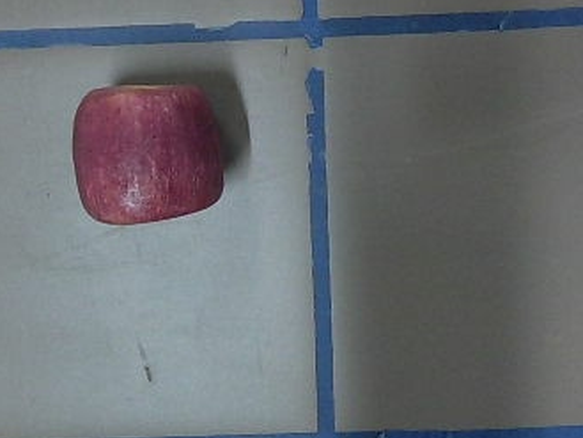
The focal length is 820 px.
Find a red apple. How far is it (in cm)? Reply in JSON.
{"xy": [146, 140], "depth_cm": 38.3}
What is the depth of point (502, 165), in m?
0.45
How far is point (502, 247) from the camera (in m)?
0.46
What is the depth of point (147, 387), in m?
0.48
